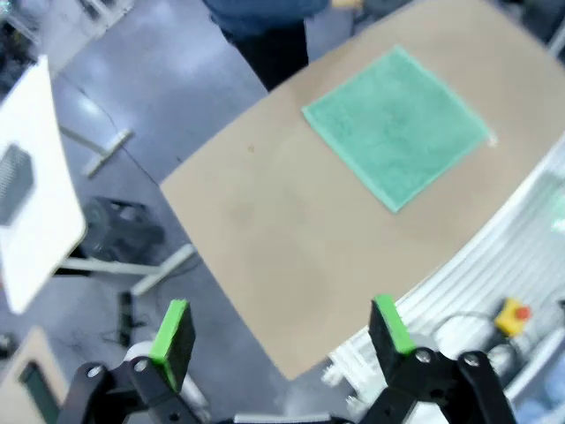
Let me know the depth of point (x=69, y=321). (in m)
1.9
Could you check which is nearer to the camera, point (x=339, y=108) or point (x=63, y=83)?
point (x=339, y=108)
Let me know the depth of point (x=9, y=275). (in m)
1.0
Give me the depth of point (x=91, y=156). (in m)
2.1
Distance of point (x=204, y=255) from the lens in m?
0.8
At what distance from the camera does point (x=94, y=345) appear in m?
1.8
What's the 3D distance point (x=94, y=345) to point (x=91, y=156) in m?
1.4
